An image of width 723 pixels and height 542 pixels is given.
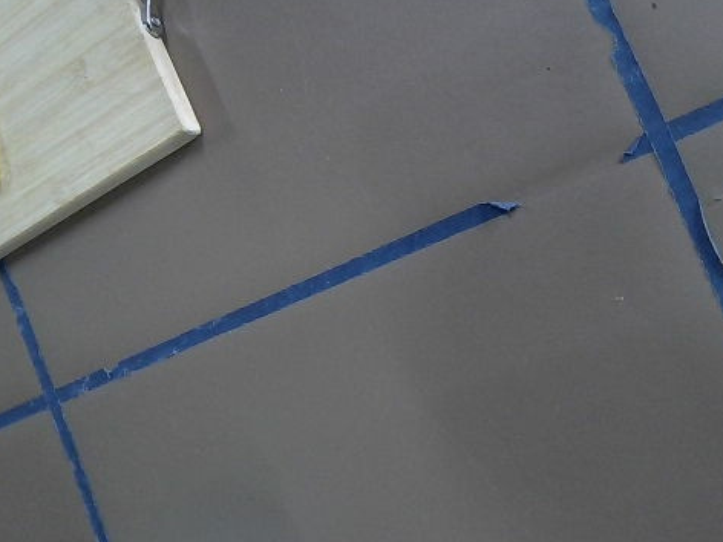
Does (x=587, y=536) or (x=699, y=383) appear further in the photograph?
(x=587, y=536)

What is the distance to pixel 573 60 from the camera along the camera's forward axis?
338mm

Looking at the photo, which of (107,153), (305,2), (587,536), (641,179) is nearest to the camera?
(641,179)

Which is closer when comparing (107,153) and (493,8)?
(493,8)

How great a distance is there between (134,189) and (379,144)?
15.8cm

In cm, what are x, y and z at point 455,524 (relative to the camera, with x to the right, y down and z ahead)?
(5.0, 13.4, 38.1)

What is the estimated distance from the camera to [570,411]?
35.4 centimetres

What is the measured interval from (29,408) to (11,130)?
18.0 cm

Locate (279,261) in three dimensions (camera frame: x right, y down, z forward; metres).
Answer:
(-0.046, -0.006, 0.402)

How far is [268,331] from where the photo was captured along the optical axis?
0.409 meters

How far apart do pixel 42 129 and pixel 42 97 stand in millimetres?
19

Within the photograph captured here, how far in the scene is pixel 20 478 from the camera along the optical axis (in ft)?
1.584

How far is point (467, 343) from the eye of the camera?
369 millimetres

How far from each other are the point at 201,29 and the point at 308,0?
69 mm

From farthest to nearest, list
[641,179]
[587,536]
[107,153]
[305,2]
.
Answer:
[107,153]
[305,2]
[587,536]
[641,179]

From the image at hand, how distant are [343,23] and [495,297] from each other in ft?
0.548

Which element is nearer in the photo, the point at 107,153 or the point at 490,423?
the point at 490,423

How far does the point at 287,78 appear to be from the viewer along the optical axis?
0.390 meters

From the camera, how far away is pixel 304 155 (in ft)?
1.282

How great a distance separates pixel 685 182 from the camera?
1.069ft

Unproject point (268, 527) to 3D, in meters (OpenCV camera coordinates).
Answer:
(-0.054, 0.148, 0.421)

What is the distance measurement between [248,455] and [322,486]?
4.8 cm

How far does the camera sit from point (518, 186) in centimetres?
35.2
